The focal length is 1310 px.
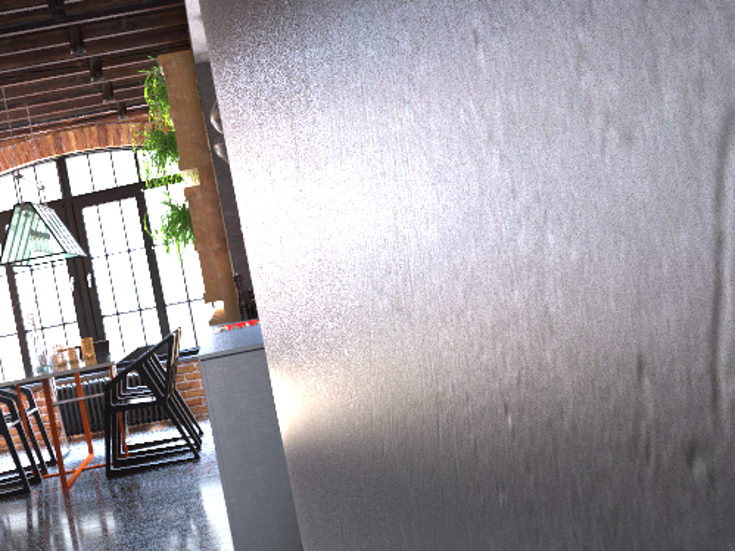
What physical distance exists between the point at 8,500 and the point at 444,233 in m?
8.28

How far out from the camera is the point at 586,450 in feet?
0.65

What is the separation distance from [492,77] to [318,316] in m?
0.56

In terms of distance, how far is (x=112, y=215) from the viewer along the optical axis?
47.6m

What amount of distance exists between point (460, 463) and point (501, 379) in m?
0.08

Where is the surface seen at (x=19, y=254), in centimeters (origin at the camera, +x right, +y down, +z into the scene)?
(-228, -14, 846)

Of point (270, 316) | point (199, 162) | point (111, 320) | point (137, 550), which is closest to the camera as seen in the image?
point (270, 316)

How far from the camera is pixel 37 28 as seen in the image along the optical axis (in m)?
6.88

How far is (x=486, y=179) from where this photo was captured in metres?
0.23

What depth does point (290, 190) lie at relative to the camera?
2.64 feet

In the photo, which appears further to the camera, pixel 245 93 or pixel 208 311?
pixel 208 311

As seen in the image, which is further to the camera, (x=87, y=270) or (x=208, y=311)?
(x=208, y=311)

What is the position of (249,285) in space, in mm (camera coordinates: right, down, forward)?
(-711, 57, 7851)

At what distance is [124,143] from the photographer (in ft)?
36.0

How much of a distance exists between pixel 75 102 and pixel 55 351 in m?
2.18

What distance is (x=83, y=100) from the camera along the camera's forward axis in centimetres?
995

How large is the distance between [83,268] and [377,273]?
11102 mm

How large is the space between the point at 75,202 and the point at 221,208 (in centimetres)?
366

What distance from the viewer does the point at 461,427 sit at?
0.31 metres

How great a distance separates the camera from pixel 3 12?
637 centimetres

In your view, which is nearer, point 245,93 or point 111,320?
point 245,93

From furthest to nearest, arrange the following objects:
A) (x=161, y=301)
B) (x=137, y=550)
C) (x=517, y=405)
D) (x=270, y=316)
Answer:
(x=161, y=301)
(x=137, y=550)
(x=270, y=316)
(x=517, y=405)

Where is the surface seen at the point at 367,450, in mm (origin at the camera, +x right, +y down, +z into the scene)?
(0, 80, 603)
